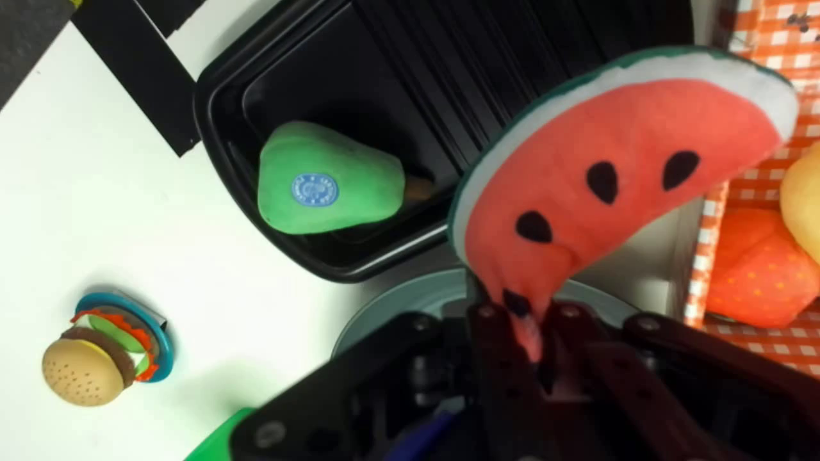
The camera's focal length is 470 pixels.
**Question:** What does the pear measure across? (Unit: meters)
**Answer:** 0.048 metres

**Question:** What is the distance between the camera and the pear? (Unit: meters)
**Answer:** 0.231 metres

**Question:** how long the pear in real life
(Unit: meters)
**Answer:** 0.091 metres

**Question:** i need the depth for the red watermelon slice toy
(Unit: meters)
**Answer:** 0.117 metres

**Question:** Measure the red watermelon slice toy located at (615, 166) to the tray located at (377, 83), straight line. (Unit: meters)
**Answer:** 0.181 metres

